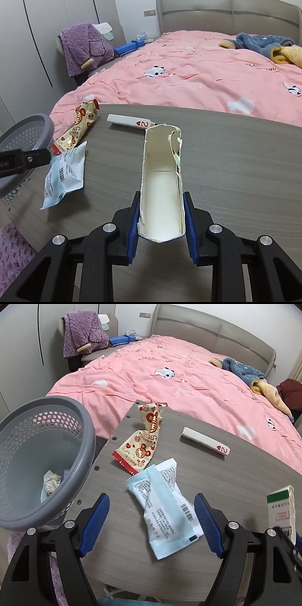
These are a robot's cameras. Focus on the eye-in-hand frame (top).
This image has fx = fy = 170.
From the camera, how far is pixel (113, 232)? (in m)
0.074 meters
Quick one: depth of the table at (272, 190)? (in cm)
15.5 centimeters
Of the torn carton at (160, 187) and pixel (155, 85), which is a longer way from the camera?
Pixel (155, 85)
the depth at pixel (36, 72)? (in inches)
44.4 inches
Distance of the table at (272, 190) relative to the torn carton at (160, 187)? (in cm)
14.6 centimeters
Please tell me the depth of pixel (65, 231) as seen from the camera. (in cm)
17.2 centimeters
